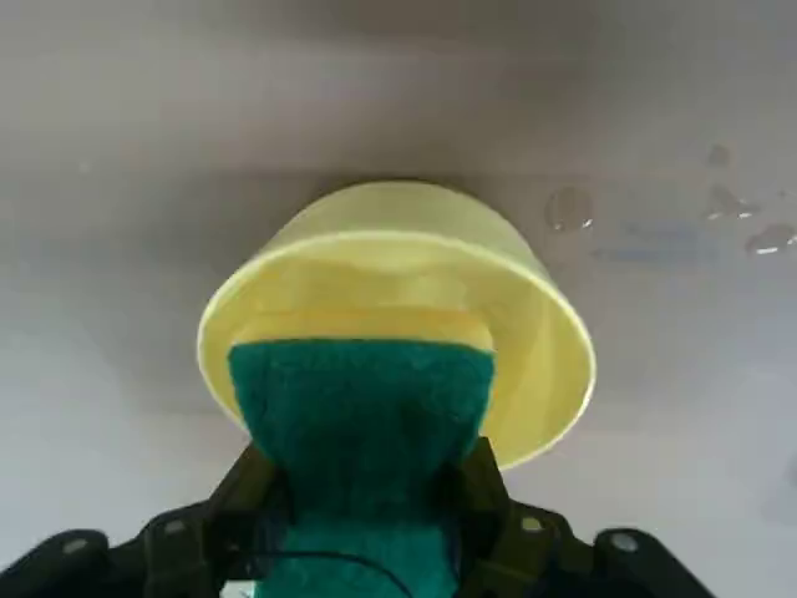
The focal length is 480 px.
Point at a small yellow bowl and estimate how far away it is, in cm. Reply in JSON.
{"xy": [523, 324], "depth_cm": 16.5}
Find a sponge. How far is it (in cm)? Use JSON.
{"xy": [363, 412], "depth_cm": 11.2}
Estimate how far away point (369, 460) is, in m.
0.116
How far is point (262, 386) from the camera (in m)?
0.111
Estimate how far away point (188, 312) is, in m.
0.195
